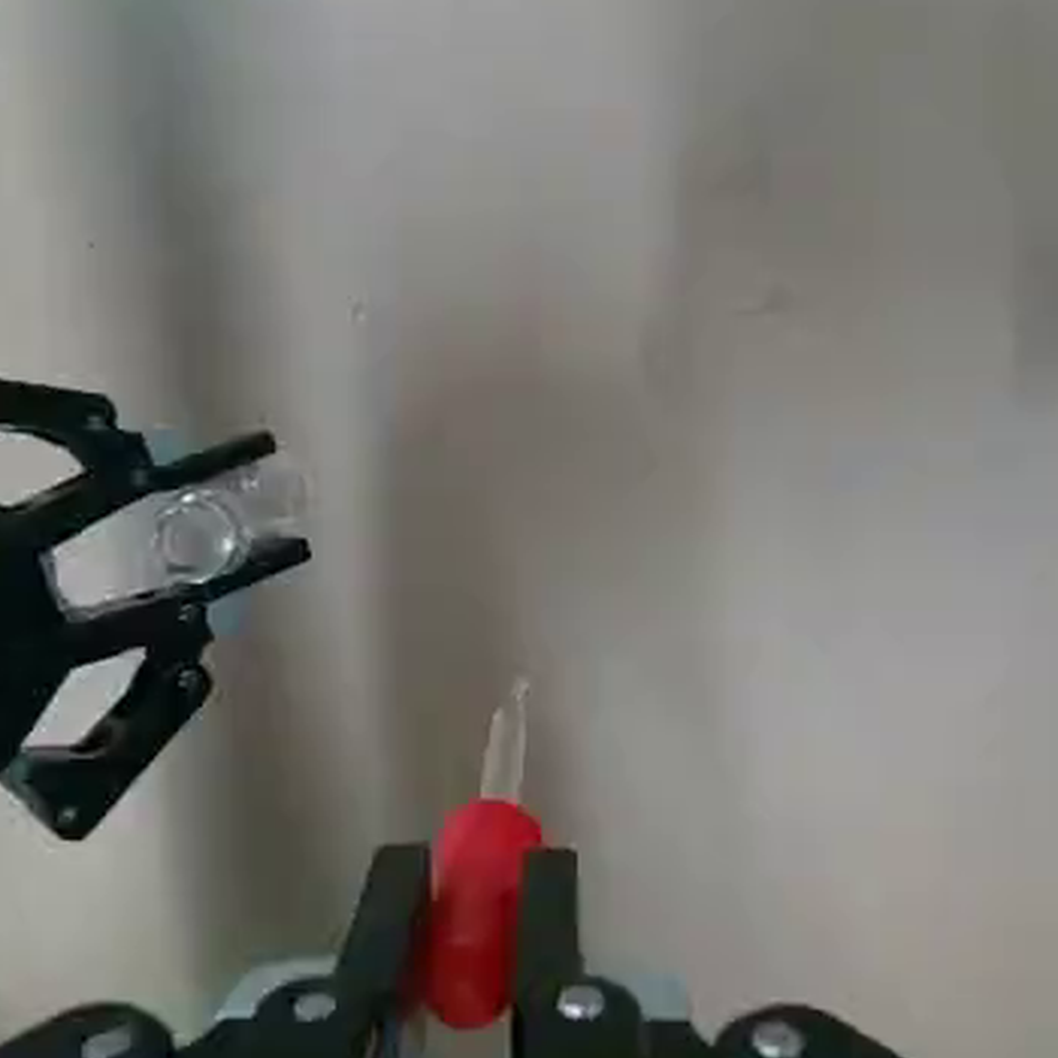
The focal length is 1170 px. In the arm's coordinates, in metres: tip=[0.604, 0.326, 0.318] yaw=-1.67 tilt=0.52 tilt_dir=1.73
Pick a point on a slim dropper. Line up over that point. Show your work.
Slim dropper: at (473, 929)
Spot straight below the gripper: (945, 458)
Offset right in the image ≈ 0.007 m, after correcting for the viewing angle (in raw pixels, the point is left of the landing spot)
Offset up in the image ≈ 0.005 m, after correcting for the viewing angle (in raw pixels, the point is below the landing spot)
Image right, in the arm's axes = (cos(yaw), sin(yaw)) = (cos(-1.67), sin(-1.67)) = (-0.099, -0.995)
Image up, in the arm's axes = (-sin(yaw), cos(yaw)) = (0.995, -0.099)
Move = offset right * image right + offset up * image up = 0.007 * (-0.099, -0.995) + 0.005 * (0.995, -0.099) = (0.004, -0.007) m
Target = tip + move = (0.604, 0.326) + (0.004, -0.007) = (0.608, 0.319) m
Length of the move = sqrt(0.004^2 + (-0.007)^2) = 0.008 m
Lined up before the move (within 0.02 m)? 0.008 < 0.02, so yes
